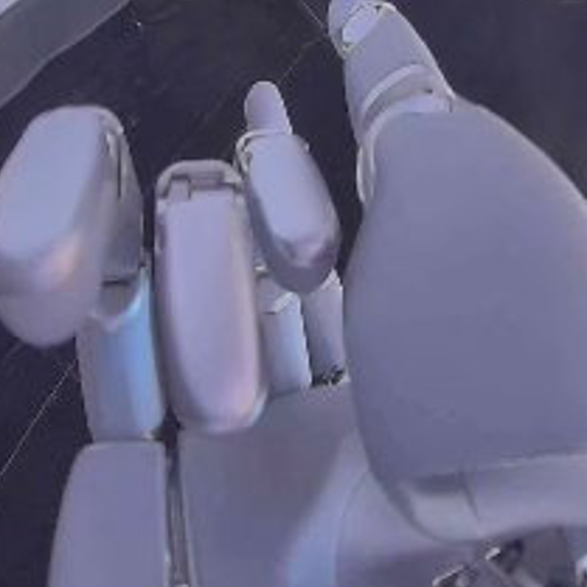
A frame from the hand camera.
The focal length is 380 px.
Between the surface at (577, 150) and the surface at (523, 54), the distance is 34.4 cm.
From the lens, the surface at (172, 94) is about 69.5 cm away.
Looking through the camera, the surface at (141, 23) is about 63.5 cm away.
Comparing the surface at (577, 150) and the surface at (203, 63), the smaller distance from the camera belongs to the surface at (203, 63).
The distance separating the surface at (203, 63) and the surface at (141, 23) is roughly 14.4 cm.
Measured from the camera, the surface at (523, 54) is 78.3 cm away.
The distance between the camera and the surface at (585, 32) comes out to 69.3 cm.
